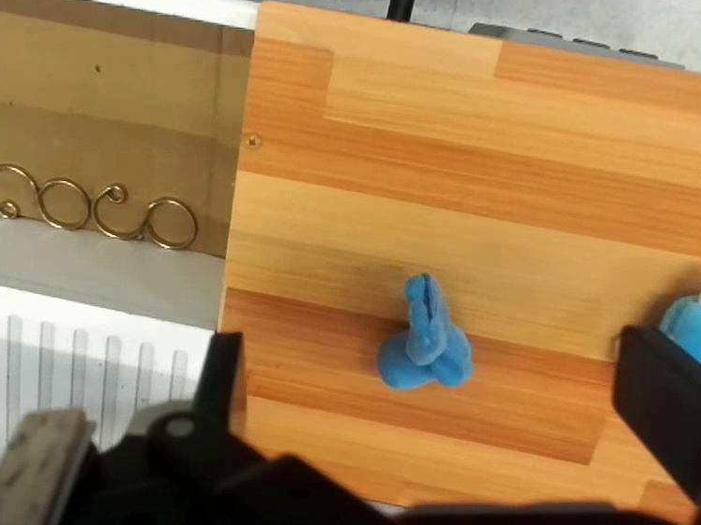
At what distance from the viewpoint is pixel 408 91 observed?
1.038 ft

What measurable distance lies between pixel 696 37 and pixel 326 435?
702 millimetres

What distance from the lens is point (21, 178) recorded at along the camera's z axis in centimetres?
45.0

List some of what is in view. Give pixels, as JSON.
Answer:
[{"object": "blue toy", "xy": [425, 350]}]

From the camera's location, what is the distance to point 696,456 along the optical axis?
0.433ft

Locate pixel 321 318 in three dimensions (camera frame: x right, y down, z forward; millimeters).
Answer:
(-16, 30, 364)

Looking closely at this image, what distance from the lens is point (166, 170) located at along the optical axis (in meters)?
0.444

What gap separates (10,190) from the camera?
17.88 inches

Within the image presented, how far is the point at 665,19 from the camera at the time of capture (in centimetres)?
81.7

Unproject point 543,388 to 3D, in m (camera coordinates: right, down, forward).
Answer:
(0.100, 0.066, 0.359)

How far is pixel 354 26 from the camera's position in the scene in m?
0.310

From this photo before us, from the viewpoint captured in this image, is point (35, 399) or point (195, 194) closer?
point (35, 399)

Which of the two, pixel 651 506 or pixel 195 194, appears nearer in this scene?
pixel 651 506

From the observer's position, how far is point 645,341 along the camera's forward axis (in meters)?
0.151

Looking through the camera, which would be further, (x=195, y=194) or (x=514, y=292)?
(x=195, y=194)

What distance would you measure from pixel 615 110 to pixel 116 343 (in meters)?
0.286

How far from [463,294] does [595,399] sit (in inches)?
3.50

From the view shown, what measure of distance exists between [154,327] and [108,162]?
0.415 feet
